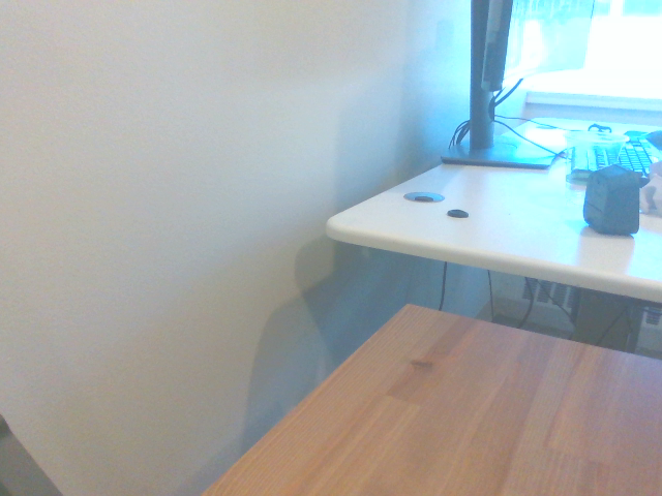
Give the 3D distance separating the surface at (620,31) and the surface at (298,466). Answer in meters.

roughly 1.792 metres

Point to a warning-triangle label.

not in this picture

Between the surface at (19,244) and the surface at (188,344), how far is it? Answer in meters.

roughly 0.284 metres

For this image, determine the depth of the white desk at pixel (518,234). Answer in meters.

roughly 0.884 metres

